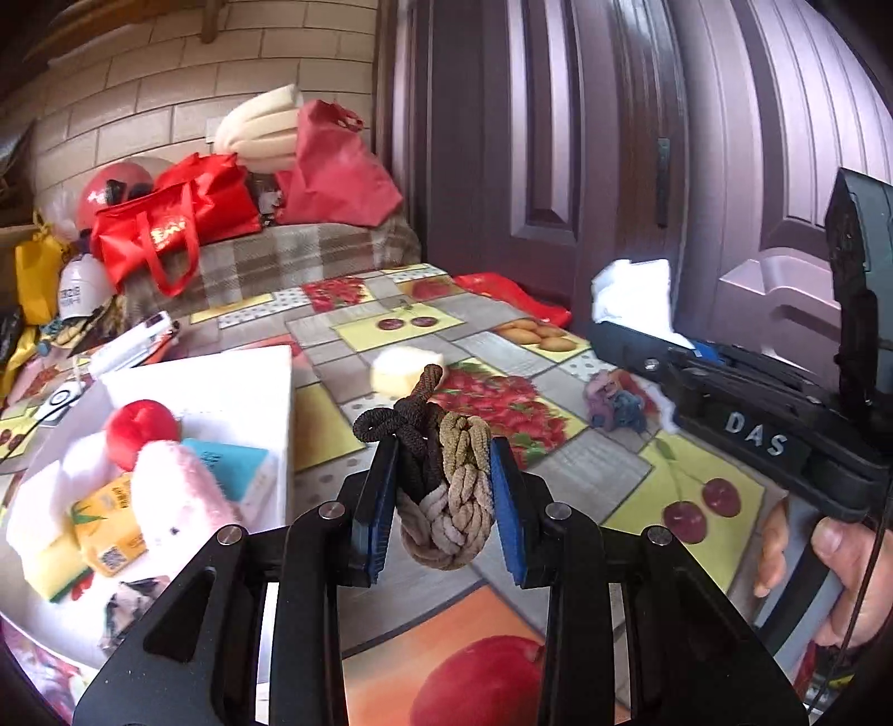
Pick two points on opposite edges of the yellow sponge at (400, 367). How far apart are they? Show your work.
True span: about 6.3 cm
Edges: (373, 391), (423, 349)
Span in the image = sqrt((423 - 373)^2 + (391 - 349)^2) = 65 px
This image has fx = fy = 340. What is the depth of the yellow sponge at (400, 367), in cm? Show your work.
Distance from the camera = focal length * true span / span in the image = 340 * 6.3 / 65 = 33.0 cm
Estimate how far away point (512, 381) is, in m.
0.34
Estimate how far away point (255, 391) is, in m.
0.31
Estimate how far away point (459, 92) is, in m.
0.72
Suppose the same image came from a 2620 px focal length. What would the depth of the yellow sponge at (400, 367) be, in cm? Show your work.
Distance from the camera = focal length * true span / span in the image = 2620 * 6.3 / 65 = 253.9 cm
